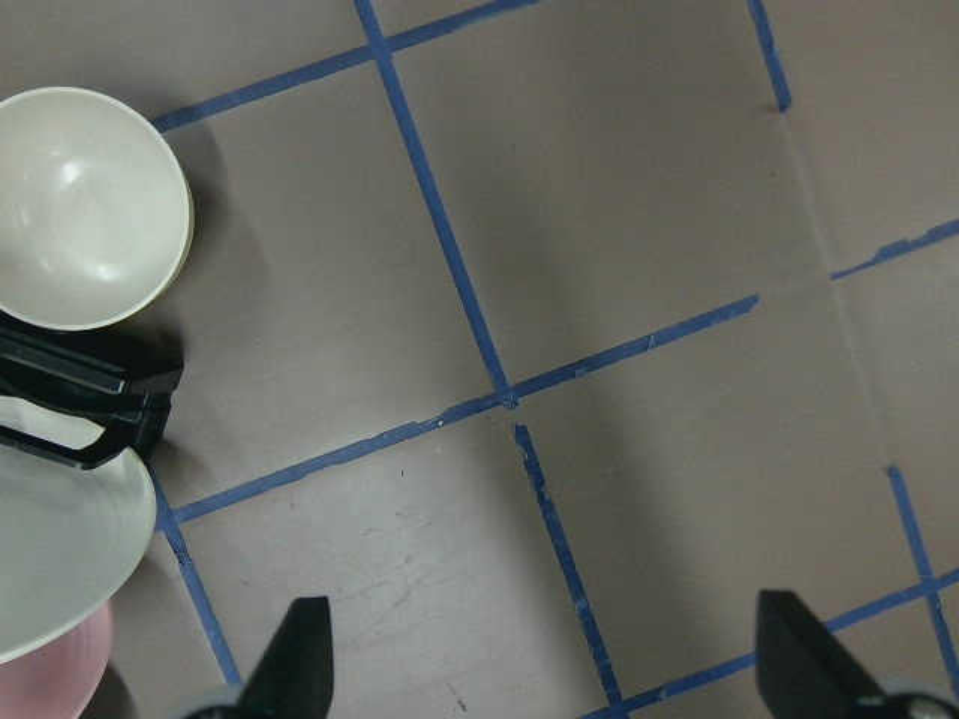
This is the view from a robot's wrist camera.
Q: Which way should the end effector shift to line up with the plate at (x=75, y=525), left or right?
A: left
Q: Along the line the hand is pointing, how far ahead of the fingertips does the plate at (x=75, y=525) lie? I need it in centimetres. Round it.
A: 23
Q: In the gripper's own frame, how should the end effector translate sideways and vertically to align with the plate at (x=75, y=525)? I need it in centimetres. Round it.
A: 25 to the left, 6 down
